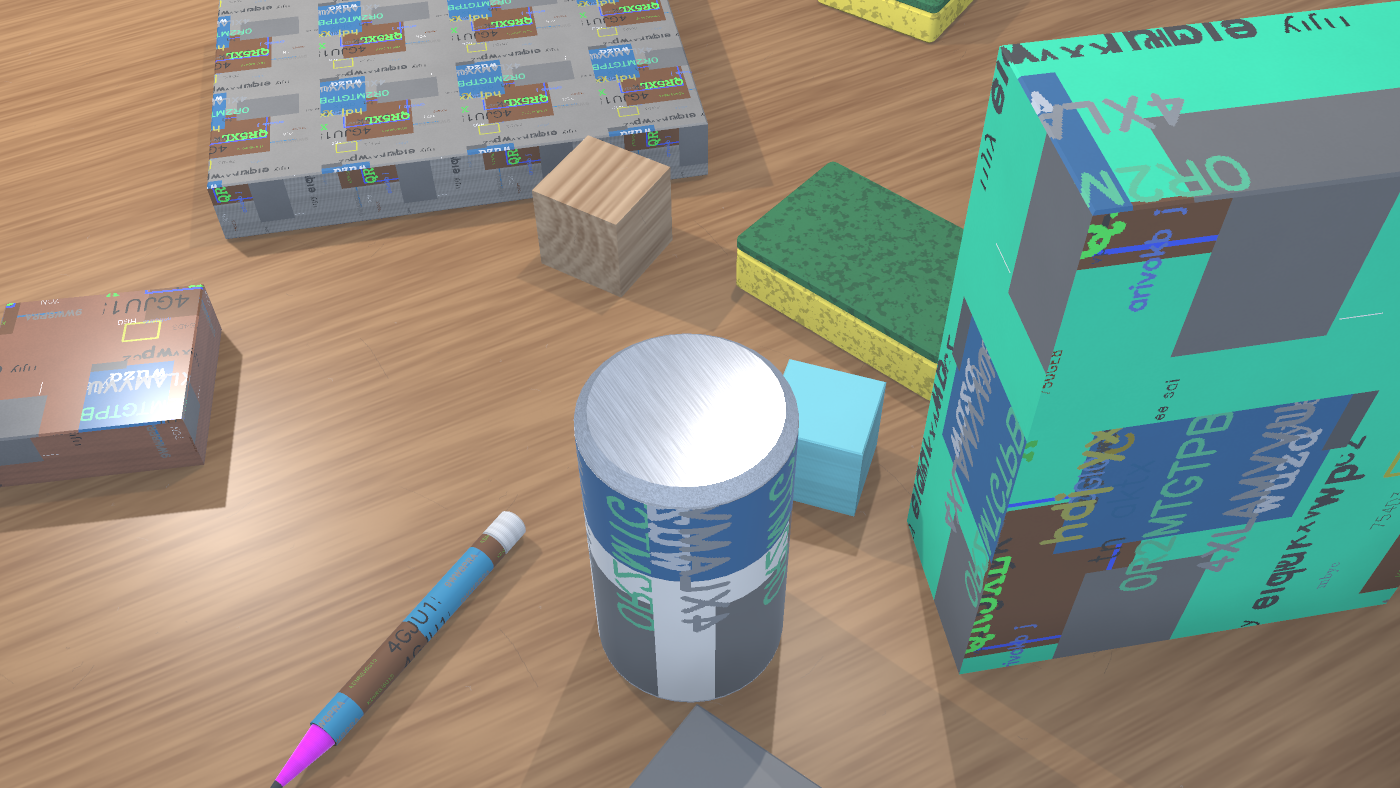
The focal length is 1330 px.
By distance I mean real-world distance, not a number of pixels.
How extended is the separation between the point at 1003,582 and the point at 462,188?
1.061ft

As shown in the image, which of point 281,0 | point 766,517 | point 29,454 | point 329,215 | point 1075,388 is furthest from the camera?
point 281,0

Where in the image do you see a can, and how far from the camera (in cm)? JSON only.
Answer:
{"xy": [688, 511], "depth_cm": 37.0}

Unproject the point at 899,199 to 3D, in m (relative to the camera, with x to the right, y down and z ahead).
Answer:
(0.088, -0.085, 0.584)

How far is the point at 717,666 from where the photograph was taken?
0.439 m

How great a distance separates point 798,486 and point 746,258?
0.378 feet

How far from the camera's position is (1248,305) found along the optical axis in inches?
13.31

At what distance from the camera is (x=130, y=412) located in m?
0.509

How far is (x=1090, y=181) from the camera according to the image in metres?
0.310

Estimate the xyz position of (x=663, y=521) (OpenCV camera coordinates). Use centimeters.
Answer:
(-1.0, 3.6, 37.5)

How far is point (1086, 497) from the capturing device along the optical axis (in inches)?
15.47

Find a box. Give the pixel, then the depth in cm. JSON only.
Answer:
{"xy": [106, 384], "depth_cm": 51.8}

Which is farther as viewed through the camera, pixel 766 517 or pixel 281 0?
pixel 281 0

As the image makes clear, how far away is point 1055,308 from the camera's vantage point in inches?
13.09

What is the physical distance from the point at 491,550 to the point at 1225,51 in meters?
0.295

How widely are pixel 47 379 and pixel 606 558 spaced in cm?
25.8

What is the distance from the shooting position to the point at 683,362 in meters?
0.398

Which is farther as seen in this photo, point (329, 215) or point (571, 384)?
point (329, 215)

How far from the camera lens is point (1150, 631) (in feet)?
1.530
